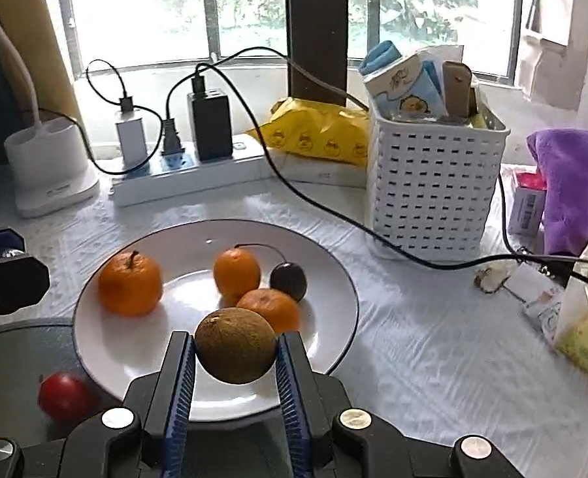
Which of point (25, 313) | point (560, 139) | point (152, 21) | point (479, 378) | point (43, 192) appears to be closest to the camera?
point (479, 378)

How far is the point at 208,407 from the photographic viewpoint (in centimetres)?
20.1

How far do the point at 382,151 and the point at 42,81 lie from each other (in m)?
0.383

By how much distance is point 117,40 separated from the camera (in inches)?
66.96

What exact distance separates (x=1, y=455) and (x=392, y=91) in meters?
0.291

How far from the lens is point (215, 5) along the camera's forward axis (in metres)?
1.628

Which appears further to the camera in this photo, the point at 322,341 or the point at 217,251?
the point at 217,251

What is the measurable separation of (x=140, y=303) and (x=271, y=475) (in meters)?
0.136

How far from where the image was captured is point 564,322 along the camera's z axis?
22.9cm

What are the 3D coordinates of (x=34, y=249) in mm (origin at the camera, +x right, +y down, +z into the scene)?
(-244, 11, 323)

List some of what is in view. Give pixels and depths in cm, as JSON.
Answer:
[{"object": "dark fruit", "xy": [289, 282], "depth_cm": 26.2}, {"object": "brown kiwi", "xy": [236, 344], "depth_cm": 11.0}, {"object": "white basket", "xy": [432, 196], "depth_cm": 28.4}, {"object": "plate", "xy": [331, 281], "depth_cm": 26.8}, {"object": "power strip", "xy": [187, 173], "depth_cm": 39.4}, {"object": "desk lamp", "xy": [50, 176], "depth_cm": 39.2}]

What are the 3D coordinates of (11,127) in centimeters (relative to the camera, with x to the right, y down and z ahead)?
(-36.3, -14.9, 41.5)

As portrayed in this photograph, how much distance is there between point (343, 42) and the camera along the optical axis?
16.68 inches

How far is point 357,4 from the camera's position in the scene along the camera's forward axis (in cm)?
166.4

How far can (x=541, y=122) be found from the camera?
1705 millimetres

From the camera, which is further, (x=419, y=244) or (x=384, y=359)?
(x=419, y=244)

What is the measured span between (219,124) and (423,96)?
0.208 m

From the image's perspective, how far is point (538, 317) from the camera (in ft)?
0.844
